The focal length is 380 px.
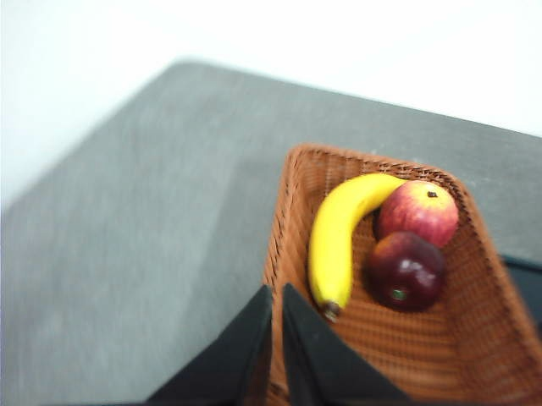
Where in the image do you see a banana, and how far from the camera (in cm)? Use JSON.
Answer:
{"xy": [335, 238], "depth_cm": 33.3}

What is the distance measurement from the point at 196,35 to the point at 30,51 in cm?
26.3

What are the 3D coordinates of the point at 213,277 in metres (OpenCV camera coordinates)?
(-0.057, 0.067, 0.343)

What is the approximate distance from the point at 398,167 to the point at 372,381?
380mm

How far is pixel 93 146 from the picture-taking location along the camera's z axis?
46.7 centimetres

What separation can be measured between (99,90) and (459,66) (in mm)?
653

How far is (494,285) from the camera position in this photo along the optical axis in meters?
0.310

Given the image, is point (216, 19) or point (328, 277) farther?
point (216, 19)

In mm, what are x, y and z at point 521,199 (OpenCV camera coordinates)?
(336, -6, 533)

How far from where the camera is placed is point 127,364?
272 mm

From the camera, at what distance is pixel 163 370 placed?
273mm

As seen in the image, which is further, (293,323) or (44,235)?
(44,235)

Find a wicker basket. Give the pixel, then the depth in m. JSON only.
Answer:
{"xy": [474, 354], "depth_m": 0.293}

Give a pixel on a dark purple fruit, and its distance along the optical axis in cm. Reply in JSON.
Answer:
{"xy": [406, 270], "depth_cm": 30.5}

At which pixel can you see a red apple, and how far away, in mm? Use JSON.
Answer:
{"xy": [418, 211], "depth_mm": 348}

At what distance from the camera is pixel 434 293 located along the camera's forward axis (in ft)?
1.006

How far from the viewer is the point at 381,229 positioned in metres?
0.377

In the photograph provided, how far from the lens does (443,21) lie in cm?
62.7

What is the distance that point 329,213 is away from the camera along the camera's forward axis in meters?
0.358

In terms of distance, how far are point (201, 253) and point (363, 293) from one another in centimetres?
15.4

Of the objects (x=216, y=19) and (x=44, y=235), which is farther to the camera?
(x=216, y=19)
